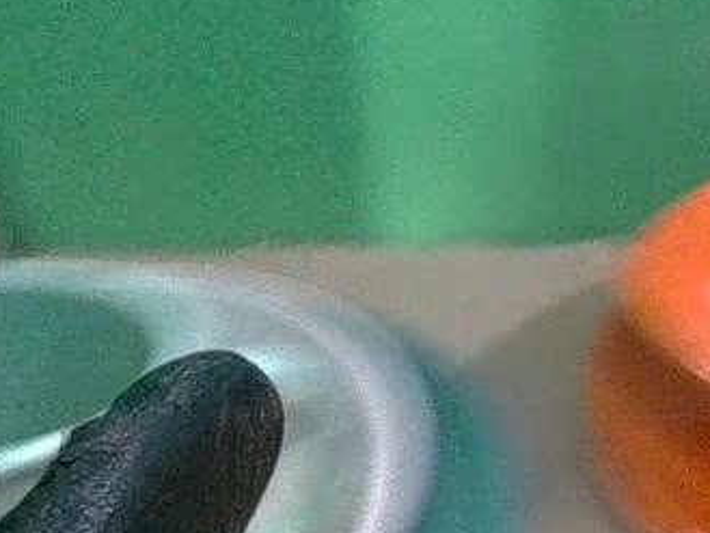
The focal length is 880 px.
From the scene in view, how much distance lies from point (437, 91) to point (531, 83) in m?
0.043

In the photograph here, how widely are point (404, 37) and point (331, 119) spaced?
50 millimetres

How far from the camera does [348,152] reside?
41.5cm

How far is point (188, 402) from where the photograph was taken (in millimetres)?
86

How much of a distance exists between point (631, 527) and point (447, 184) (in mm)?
204

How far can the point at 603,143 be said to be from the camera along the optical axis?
0.395m

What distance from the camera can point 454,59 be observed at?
1.280ft

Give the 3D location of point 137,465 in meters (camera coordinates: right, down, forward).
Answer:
(-0.018, 0.016, 0.074)

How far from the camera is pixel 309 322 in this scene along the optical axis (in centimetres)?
23.6

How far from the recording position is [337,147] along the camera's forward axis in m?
0.415

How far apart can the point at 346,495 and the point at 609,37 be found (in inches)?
10.22

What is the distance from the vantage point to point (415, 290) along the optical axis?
0.400 m

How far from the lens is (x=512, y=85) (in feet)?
1.281

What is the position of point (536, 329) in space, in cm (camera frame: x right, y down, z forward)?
(7.5, 2.6, 36.0)

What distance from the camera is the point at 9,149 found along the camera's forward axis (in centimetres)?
43.7

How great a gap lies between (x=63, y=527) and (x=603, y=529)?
8.57 inches

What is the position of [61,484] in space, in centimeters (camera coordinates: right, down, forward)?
(-2.3, 1.7, 7.2)
